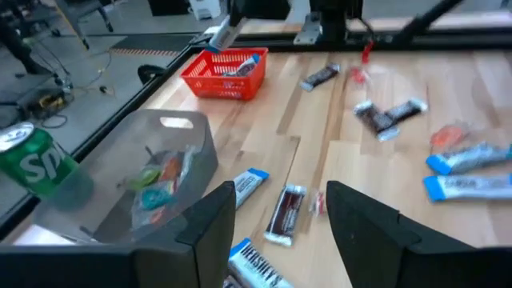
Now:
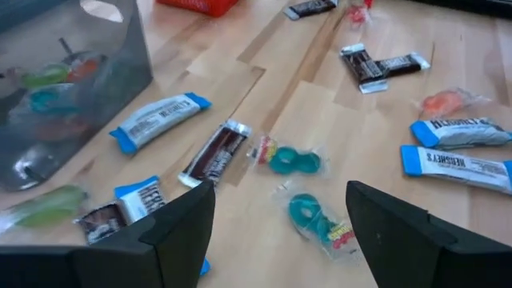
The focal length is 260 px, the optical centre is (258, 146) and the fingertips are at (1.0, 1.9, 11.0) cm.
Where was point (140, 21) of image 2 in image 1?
[208, 125]
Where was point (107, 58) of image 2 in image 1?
[184, 154]
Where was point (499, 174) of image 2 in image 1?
[507, 185]
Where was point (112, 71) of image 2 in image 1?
[190, 164]
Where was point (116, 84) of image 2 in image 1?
[196, 173]
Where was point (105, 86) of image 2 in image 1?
[189, 176]
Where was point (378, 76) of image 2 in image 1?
[389, 126]
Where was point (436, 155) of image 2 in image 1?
[453, 181]
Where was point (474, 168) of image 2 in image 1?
[485, 185]
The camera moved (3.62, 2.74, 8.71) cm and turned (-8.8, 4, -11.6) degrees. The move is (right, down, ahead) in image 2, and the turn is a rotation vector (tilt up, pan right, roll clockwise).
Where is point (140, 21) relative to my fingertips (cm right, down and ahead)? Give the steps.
In image 1: (208, 125)
Lens distortion: small
Corrected for the turn = (208, 125) rotated by (8.8, -4, 11.6) degrees = (197, 71)
Disparity in x = 197 − 140 = 57 px
Pixels from centre = 197 − 258 = -61 px
Depth = (focal length × move right − pixels from centre × move ahead) ÷ disparity = (260 × 3.62 − (-61) × 8.71) ÷ 57 = (941.2 − (-531.31)) ÷ 57 = 1472.51 ÷ 57 = 25.8 cm
Right of the camera ≈ -11.8 cm
Down from the camera ≈ -12.6 cm
Offset = (right, down, depth) − fingertips = (-11.8, -12.6, 25.8) − (1.0, 1.9, 11.0) = (-12.8, -14.5, 14.8) cm
Between the fingers? no
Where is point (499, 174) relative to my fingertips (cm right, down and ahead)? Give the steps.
In image 1: (507, 185)
Lens distortion: small
Corrected for the turn = (507, 185) rotated by (8.8, -4, 11.6) degrees = (461, 187)
Disparity in x = 461 − 499 = -38 px
Pixels from centre = 461 − 258 = 203 px
Depth = (focal length × move right − pixels from centre × move ahead) ÷ disparity = (260 × 3.62 − 203 × 8.71) ÷ (-38) = (941.2 − 1768.13) ÷ (-38) = -826.93 ÷ (-38) = 21.8 cm
Right of the camera ≈ 20.5 cm
Down from the camera ≈ 2.4 cm
Offset = (right, down, depth) − fingertips = (20.5, 2.4, 21.8) − (1.0, 1.9, 11.0) = (19.5, 0.5, 10.8) cm
Between the fingers? no
